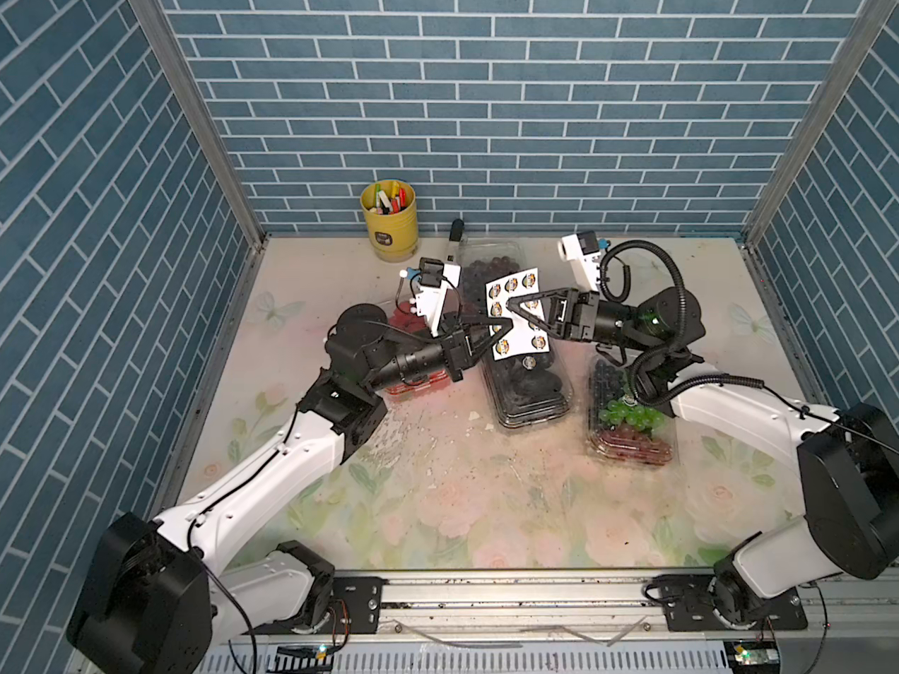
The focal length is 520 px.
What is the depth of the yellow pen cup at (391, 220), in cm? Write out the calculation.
Physical size ≈ 10.6 cm
Opposite edges: (365, 220), (417, 220)
Size in the image = 417 - 365 = 52 px
Distance = focal length × physical size / size in the image = 520 × 10.6 / 52 = 106.0 cm
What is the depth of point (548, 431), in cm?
93.0
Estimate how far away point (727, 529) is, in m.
0.83
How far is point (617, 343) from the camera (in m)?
0.68
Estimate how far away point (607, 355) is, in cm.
67.4
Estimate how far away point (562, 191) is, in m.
1.18
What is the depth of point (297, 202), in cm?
119.8
